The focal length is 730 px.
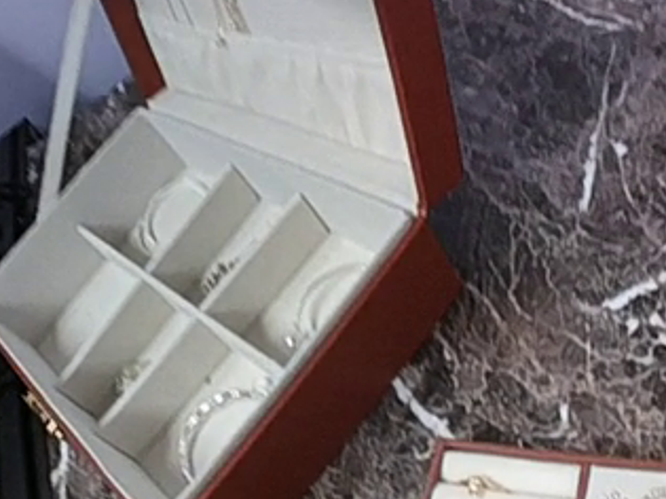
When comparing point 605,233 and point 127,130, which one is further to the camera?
point 127,130

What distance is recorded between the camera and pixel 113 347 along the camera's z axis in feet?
1.241

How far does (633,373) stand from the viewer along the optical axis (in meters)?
0.283

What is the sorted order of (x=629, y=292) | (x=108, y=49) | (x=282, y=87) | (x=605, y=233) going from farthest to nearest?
(x=108, y=49) → (x=282, y=87) → (x=605, y=233) → (x=629, y=292)

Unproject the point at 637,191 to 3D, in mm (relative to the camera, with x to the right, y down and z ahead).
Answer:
(148, -27, 330)

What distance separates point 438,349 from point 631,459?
103 millimetres

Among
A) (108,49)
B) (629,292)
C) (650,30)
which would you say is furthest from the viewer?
(108,49)

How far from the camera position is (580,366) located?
0.970 ft

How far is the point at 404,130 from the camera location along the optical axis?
10.99 inches

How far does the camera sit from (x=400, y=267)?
301mm

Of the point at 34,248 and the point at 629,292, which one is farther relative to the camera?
the point at 34,248

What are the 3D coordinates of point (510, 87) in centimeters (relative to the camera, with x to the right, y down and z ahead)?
(10.3, -9.2, 40.3)

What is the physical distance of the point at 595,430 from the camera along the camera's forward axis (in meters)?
0.278

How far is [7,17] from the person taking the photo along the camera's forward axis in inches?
22.28

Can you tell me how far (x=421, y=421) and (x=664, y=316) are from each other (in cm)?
11.6

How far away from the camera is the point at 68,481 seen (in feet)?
1.217

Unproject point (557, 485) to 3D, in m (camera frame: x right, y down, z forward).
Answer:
(0.084, 0.086, 0.251)

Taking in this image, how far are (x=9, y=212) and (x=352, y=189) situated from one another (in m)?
0.345

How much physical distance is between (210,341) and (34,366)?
0.105 metres

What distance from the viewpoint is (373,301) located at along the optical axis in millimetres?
296

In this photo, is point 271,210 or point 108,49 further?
point 108,49

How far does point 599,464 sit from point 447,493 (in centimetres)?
5.9

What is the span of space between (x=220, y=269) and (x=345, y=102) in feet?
0.438
